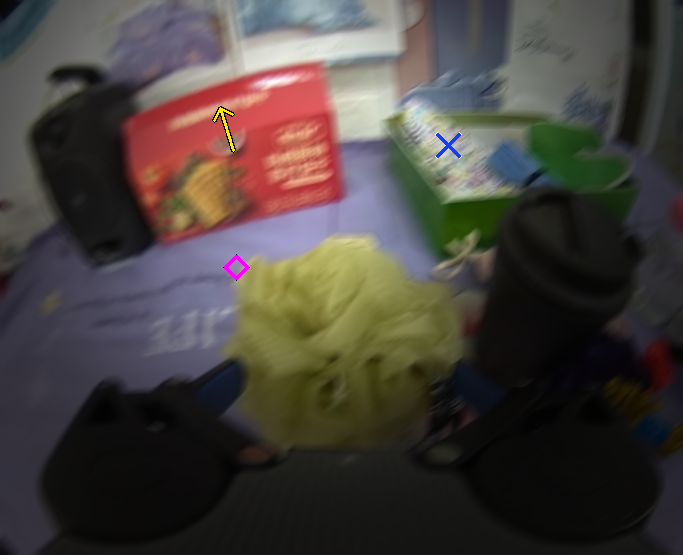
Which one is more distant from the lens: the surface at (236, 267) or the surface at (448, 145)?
the surface at (448, 145)
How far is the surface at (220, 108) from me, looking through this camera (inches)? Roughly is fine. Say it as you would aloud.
ten inches
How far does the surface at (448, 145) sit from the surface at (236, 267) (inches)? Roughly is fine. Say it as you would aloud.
eleven inches
